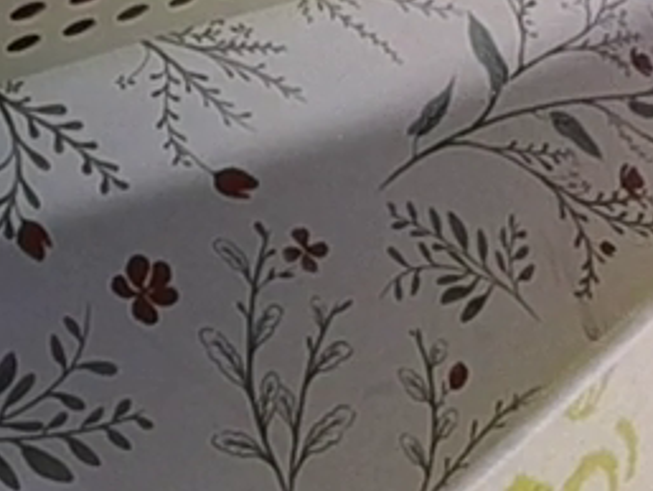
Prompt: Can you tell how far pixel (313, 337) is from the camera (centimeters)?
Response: 22.9 cm.

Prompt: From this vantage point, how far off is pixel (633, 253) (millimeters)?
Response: 282 mm.

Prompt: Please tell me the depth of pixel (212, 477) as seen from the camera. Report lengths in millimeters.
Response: 207 mm.

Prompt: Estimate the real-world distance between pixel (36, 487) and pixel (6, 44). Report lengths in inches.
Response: 4.2 in.

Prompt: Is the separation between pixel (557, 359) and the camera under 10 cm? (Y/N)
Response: N.

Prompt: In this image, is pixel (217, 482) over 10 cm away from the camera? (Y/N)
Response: Y.

